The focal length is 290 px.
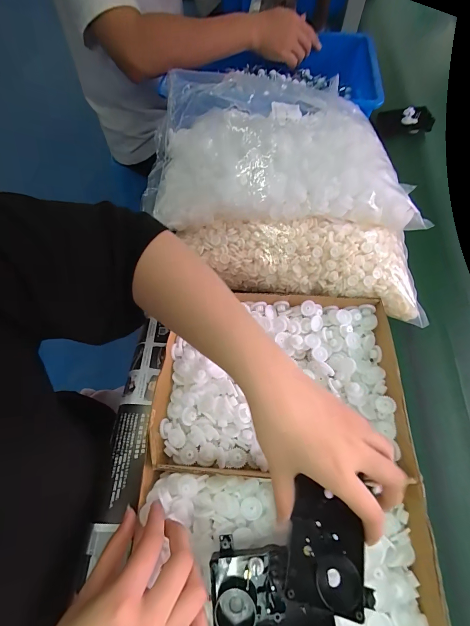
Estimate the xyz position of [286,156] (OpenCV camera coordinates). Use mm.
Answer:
(60, -184, 343)

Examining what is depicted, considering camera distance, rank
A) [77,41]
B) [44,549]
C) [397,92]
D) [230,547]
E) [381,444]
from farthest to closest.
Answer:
[397,92], [77,41], [44,549], [230,547], [381,444]

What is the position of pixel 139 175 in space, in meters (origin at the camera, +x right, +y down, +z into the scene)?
(-0.288, -0.413, 0.876)

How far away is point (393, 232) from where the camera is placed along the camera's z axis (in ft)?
1.22

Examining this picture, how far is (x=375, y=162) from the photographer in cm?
35.0

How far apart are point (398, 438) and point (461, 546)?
136 mm

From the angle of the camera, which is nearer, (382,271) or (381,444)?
(381,444)

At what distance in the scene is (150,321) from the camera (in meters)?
0.41

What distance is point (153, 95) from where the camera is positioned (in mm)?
631

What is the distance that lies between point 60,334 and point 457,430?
0.48 metres

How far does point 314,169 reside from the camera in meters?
0.34

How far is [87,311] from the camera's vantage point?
1.046 feet

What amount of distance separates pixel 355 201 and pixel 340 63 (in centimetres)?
47.7

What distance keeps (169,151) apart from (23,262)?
0.828 ft

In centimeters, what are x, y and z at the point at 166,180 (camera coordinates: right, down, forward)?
(-8.8, -17.1, 37.7)

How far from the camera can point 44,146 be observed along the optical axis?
952 mm

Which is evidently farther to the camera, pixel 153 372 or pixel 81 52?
pixel 81 52

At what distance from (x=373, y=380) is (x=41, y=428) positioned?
1.319 feet

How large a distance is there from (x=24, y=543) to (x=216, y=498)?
231 millimetres

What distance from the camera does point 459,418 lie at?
36.1 centimetres

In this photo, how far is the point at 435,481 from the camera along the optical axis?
341mm

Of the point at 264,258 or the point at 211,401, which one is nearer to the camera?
the point at 211,401

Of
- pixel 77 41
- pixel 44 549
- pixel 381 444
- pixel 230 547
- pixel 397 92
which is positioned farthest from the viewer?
pixel 397 92
